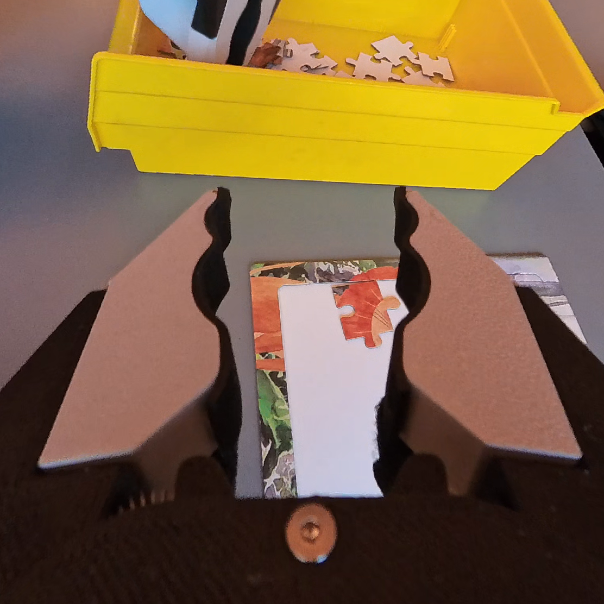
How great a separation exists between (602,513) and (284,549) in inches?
1.58

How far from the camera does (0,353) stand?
229 mm

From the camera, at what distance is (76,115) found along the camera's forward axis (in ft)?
0.94

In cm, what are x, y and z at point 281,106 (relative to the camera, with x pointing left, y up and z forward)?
(1.1, 10.8, 22.2)

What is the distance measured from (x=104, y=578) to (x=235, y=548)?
14 millimetres

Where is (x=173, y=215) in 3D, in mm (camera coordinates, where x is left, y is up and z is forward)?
(80, 58, 273)

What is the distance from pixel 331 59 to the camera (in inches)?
13.64

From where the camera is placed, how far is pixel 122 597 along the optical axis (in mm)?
52

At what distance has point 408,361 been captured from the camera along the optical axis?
0.256 feet

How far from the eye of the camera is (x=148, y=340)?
0.08 m

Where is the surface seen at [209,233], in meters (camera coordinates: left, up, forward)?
(0.023, 0.018, 0.108)

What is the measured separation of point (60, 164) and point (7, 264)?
7.2 centimetres

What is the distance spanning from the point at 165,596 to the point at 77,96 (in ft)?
1.09

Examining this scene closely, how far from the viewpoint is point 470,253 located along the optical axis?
0.10 metres

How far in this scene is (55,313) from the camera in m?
0.24

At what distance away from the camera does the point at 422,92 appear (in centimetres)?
21.3
